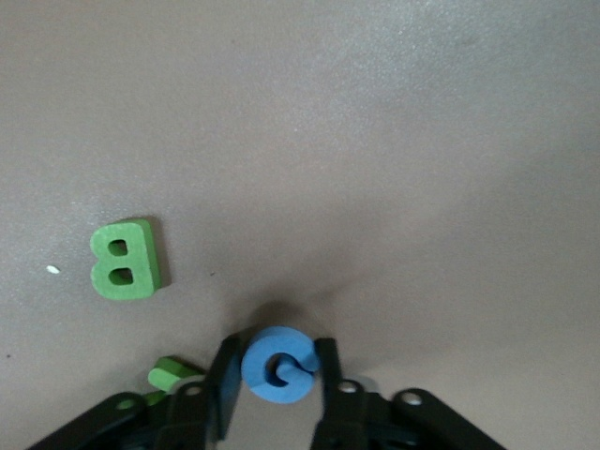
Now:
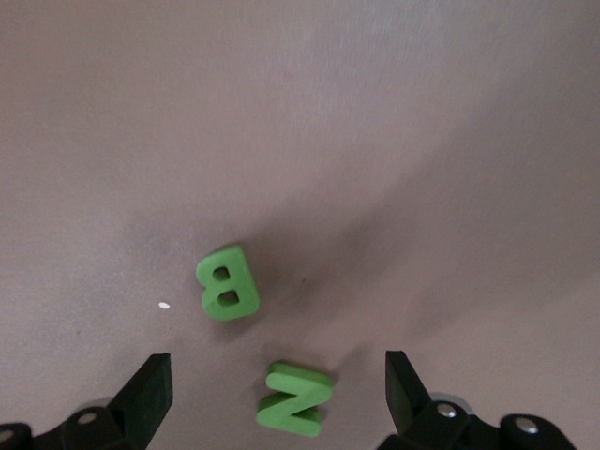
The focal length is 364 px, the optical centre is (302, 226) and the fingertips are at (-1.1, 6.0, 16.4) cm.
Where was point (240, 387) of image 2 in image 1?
[122, 377]
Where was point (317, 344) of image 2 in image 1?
[215, 346]
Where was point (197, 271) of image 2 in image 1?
[92, 239]
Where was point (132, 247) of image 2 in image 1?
[26, 197]
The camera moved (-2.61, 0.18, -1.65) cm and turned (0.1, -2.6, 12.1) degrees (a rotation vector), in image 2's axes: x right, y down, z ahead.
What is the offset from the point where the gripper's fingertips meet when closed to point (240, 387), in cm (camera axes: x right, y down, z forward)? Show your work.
In image 1: (122, 377)
Lens distortion: small
Corrected for the turn = (122, 377) rotated by (-0.1, 2.6, -12.1) degrees = (177, 407)
Disparity in x = 177 - 240 = -63 px
Pixels from centre = 177 - 302 = -125 px
Depth = (focal length × move right - pixels from centre × move ahead) / disparity = (364 × (-2.61) - (-125) × (-1.65)) / (-63) = (-950.04 - 206.25) / (-63) = -1156.29 / (-63) = 18.4 cm
Right of the camera = (x - centre x) × depth / focal length = (240 - 302) × 18.4 / 364 = -3.1 cm
Down from the camera = (y - centre y) × depth / focal length = (387 - 226) × 18.4 / 364 = 8.1 cm
From the fingertips = (right, down, depth) - fingertips = (-3.1, 8.1, 18.4) - (-1.1, 6.0, 16.4) = (-2.0, 2.1, 2.0) cm
If I closed now, would that point be between the fingertips? no
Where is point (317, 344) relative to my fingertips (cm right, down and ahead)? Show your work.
In image 1: (215, 346)
Lens distortion: small
Corrected for the turn = (215, 346) rotated by (-0.1, 2.6, -12.1) degrees = (259, 359)
Disparity in x = 259 - 317 = -58 px
Pixels from centre = 259 - 302 = -43 px
Depth = (focal length × move right - pixels from centre × move ahead) / disparity = (364 × (-2.61) - (-43) × (-1.65)) / (-58) = (-950.04 - 70.95) / (-58) = -1020.99 / (-58) = 17.6 cm
Right of the camera = (x - centre x) × depth / focal length = (317 - 302) × 17.6 / 364 = 0.7 cm
Down from the camera = (y - centre y) × depth / focal length = (344 - 226) × 17.6 / 364 = 5.7 cm
From the fingertips = (right, down, depth) - fingertips = (0.7, 5.7, 17.6) - (-1.1, 6.0, 16.4) = (1.8, -0.3, 1.2) cm
If I closed now, would that point be between the fingertips? maybe
